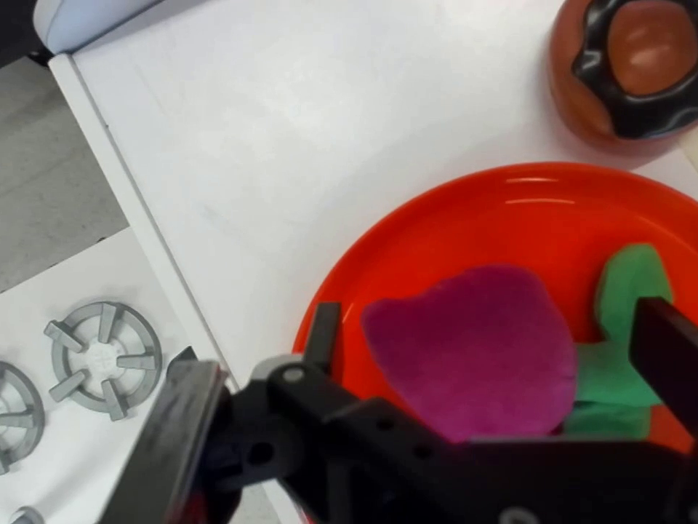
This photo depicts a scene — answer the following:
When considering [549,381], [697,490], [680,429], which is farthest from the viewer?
[680,429]

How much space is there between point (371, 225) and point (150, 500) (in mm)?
138

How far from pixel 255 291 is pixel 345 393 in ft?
0.371

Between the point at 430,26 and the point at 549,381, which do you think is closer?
the point at 549,381

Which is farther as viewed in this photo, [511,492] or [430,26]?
[430,26]

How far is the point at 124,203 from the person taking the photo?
0.219 m

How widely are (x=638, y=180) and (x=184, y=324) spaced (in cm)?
17.5

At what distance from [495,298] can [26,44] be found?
1.109 feet

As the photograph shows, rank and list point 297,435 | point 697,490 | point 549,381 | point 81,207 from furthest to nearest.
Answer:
1. point 81,207
2. point 549,381
3. point 297,435
4. point 697,490

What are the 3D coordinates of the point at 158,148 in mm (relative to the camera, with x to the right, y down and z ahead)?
(-75, -45, 217)

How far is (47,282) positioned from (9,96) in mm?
675

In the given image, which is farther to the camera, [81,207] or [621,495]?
[81,207]

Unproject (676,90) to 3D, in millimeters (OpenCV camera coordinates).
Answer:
(101, -53, 157)

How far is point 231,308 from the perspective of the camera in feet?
0.709

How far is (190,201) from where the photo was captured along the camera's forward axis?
8.51 inches

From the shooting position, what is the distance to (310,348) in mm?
129

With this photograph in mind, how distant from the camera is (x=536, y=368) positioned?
0.532ft

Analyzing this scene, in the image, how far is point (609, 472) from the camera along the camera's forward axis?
0.085m

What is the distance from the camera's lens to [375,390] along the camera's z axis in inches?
8.12

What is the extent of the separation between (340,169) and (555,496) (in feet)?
0.497

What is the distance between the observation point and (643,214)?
0.588 feet

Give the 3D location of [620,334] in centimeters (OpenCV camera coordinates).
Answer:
(9.5, 2.5, 18.0)

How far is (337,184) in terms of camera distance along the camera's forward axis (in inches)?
8.13
